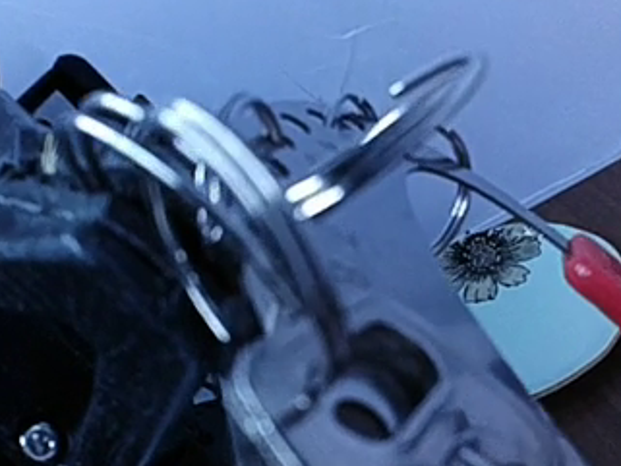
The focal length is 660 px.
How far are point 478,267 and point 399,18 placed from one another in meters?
0.237

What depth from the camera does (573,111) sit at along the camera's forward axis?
2.129ft

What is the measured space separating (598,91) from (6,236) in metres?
0.693

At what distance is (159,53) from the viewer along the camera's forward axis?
549mm

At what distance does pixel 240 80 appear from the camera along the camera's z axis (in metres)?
0.575

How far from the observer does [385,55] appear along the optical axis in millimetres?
590

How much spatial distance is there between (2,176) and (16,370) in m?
0.037

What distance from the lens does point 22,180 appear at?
0.068 metres

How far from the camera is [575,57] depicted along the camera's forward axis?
24.62 inches

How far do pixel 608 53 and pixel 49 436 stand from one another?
26.76 inches

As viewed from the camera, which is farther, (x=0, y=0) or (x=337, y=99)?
(x=337, y=99)

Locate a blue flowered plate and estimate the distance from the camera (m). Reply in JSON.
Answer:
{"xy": [534, 302], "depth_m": 0.493}

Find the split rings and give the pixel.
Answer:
(266,178)

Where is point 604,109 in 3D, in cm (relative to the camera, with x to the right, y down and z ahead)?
(31.7, -13.7, 65.6)

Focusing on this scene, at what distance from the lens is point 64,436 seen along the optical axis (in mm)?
97

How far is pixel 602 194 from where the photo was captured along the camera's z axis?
57.4cm

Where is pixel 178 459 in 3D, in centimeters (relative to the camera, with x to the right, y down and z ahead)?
(-9.8, 16.6, 45.9)
